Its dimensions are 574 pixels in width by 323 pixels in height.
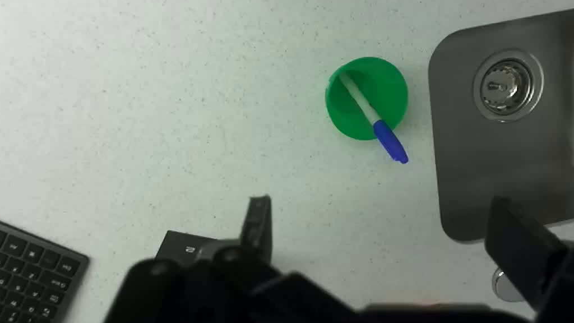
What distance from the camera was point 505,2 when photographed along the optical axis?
451 mm

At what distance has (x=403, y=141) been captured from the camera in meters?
0.485

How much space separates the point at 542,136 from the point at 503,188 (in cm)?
7.8

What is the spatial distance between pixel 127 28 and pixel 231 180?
0.639ft

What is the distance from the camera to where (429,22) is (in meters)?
0.450

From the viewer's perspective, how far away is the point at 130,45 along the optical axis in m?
0.432

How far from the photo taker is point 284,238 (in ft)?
1.661

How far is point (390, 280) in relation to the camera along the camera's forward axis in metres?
0.538

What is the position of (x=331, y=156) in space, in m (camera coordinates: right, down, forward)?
(0.053, -0.006, 0.483)

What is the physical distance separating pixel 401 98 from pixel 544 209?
283 mm

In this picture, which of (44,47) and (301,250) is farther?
(301,250)

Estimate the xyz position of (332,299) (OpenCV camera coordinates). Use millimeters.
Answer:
(10, 30, 90)

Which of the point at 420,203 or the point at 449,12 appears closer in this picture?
the point at 449,12

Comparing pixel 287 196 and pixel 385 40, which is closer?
pixel 385 40

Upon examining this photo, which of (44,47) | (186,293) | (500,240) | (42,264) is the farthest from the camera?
(42,264)

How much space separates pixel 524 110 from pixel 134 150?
460mm

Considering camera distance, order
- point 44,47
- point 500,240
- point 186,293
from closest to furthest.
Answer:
point 186,293 < point 500,240 < point 44,47

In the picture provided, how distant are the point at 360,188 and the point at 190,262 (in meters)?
0.221

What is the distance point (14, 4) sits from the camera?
41.3 centimetres

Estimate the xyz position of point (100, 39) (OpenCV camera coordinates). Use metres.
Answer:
(-0.191, -0.125, 0.428)

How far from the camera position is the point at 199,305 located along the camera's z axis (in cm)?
11.3

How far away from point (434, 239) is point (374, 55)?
247mm

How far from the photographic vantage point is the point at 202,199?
0.484 metres
